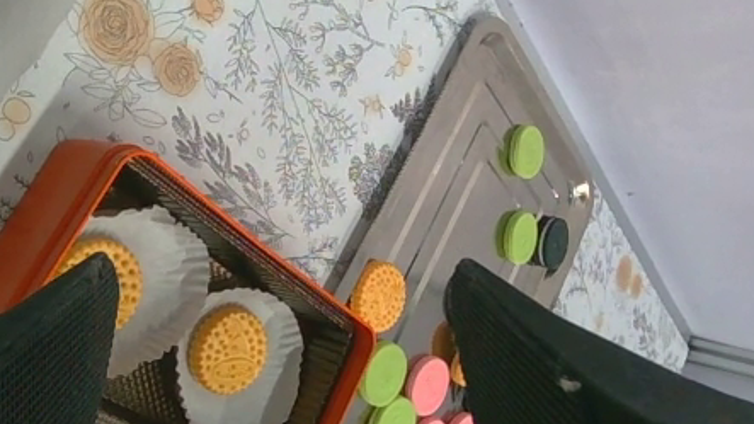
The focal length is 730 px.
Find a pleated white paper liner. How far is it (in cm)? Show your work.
Pixel: (174, 261)
Endpoints: (137, 210), (165, 350)
Size in the image = √((165 − 137)² + (350 − 210)²) = 143 px
Physical size ≈ 7.1 cm
Depth = focal length × physical size ÷ size in the image = 730 × 7.1 ÷ 143 = 36.2 cm
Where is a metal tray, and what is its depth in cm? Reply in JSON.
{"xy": [455, 191], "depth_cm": 56.1}
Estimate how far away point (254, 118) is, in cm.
42.0
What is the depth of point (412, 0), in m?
0.507
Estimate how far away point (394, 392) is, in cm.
51.5
